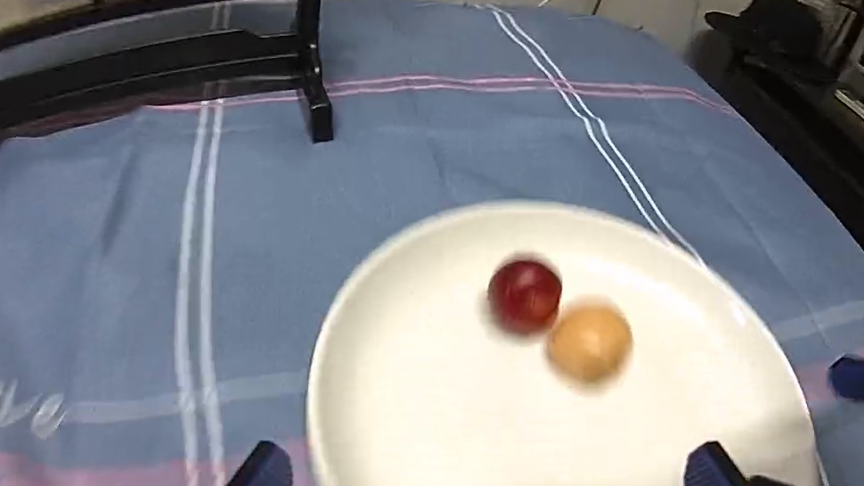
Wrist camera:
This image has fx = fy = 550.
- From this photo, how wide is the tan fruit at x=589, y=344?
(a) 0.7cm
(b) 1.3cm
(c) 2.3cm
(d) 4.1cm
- (d) 4.1cm
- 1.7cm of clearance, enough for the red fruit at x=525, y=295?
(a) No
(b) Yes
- (a) No
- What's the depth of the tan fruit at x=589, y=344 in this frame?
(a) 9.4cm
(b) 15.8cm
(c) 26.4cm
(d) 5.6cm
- (c) 26.4cm
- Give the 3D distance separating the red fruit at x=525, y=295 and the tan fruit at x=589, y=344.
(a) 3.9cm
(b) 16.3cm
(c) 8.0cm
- (a) 3.9cm
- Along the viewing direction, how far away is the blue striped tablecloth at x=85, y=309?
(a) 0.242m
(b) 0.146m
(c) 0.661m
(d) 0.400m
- (a) 0.242m
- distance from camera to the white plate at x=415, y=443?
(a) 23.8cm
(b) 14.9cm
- (a) 23.8cm
